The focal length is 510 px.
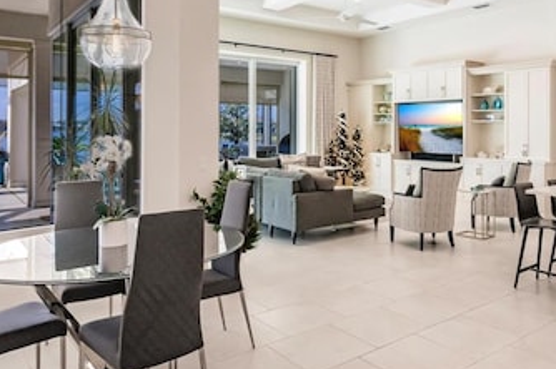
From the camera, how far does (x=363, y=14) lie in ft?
30.3

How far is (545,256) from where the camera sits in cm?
485

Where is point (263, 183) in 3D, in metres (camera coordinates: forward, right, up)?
(6.45, -0.14, 0.03)

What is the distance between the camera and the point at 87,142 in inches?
176

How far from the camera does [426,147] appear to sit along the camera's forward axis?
9031 millimetres

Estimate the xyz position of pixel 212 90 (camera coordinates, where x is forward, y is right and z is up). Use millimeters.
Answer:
(4204, -514, 778)

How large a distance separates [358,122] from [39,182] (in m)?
7.21

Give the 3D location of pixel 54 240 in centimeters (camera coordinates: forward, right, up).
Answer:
(300, -118, -28)

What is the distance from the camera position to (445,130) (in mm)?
8641

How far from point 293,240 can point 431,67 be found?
14.9 feet

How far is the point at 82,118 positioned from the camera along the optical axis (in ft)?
14.8

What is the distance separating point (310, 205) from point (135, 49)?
10.9 ft

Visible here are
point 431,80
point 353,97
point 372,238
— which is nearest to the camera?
point 372,238

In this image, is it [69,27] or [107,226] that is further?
[69,27]

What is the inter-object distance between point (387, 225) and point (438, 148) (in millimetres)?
2619

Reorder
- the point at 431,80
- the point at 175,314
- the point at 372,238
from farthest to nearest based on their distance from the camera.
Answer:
the point at 431,80, the point at 372,238, the point at 175,314

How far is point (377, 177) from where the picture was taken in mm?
10017

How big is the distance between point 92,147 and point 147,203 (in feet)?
2.36

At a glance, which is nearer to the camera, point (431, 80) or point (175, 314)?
point (175, 314)

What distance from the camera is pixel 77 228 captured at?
3.43 m

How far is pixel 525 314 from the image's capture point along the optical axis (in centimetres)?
350

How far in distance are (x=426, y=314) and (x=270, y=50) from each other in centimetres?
679

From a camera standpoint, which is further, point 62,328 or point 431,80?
point 431,80
